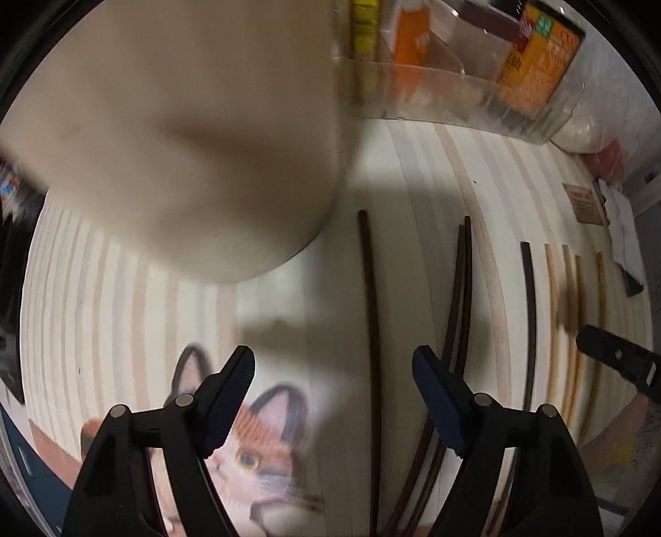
* **extra depth of the spot at (455, 104) over the spot at (417, 228):** 2.7 centimetres
* **camera-to-spot at (177, 356) distance:** 15.0 centimetres
* **depth at the spot at (472, 403):** 6.6 centimetres
